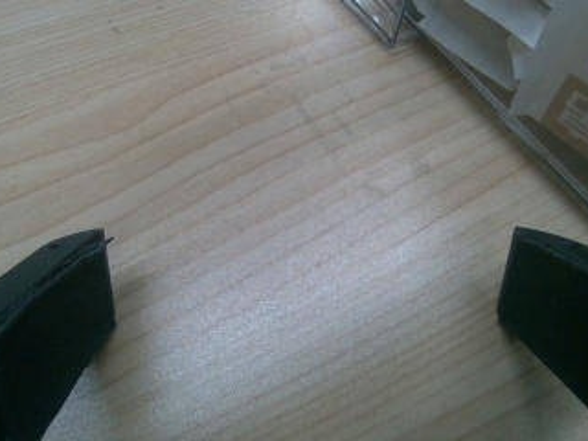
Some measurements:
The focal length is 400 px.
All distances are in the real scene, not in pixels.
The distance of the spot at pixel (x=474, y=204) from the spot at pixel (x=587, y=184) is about 1.3 inches.
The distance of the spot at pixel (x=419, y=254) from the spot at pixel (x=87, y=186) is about 3.9 inches.
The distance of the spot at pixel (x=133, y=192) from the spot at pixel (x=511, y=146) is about 4.7 inches.
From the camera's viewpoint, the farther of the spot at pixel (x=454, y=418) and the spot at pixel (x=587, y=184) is the spot at pixel (x=587, y=184).
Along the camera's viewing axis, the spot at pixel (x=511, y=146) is 5.2 inches out.
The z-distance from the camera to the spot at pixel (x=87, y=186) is 4.6 inches.
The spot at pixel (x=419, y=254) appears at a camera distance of 4.5 inches.
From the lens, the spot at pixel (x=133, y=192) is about 4.6 inches away.
